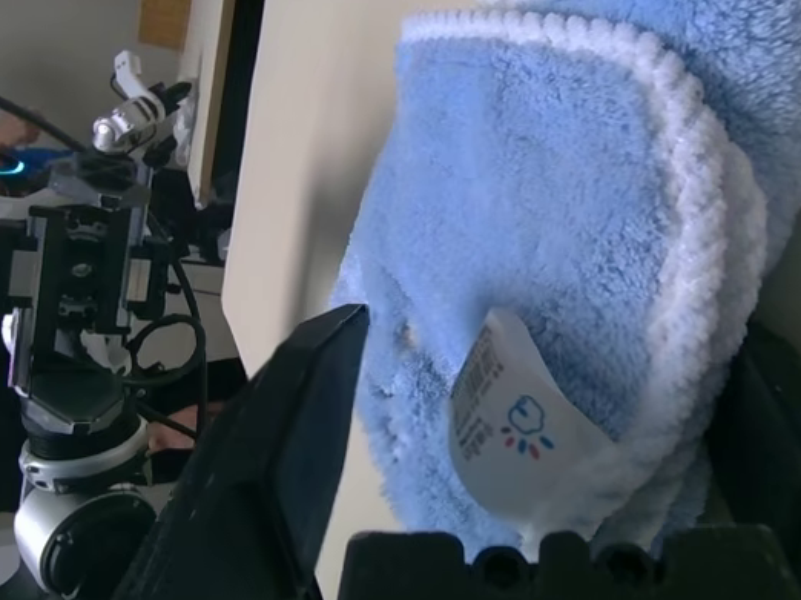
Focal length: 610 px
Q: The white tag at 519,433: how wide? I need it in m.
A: 0.027m
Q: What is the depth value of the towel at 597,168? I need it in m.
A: 0.111m
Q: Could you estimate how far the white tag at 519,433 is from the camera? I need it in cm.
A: 10.4cm
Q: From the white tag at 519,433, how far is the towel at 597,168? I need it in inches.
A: 1.9in
